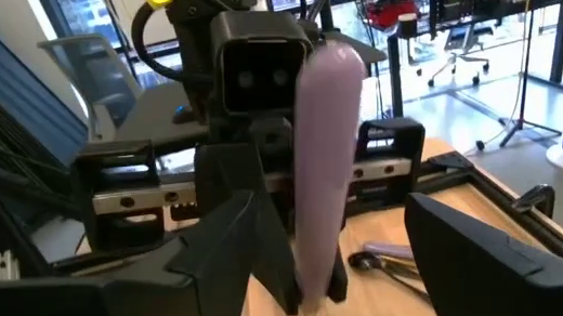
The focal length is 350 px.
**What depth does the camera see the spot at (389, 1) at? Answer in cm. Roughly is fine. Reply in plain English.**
The camera sees the spot at (389, 1) at a depth of 229 cm.

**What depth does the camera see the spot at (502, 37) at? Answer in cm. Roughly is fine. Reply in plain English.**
The camera sees the spot at (502, 37) at a depth of 317 cm.

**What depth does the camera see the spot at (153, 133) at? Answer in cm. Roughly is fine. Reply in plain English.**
The camera sees the spot at (153, 133) at a depth of 96 cm.

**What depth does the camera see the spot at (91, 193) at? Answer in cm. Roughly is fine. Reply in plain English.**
The camera sees the spot at (91, 193) at a depth of 17 cm.

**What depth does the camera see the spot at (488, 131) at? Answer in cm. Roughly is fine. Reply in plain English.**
The camera sees the spot at (488, 131) at a depth of 231 cm.

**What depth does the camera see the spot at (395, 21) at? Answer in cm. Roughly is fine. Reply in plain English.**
The camera sees the spot at (395, 21) at a depth of 218 cm.

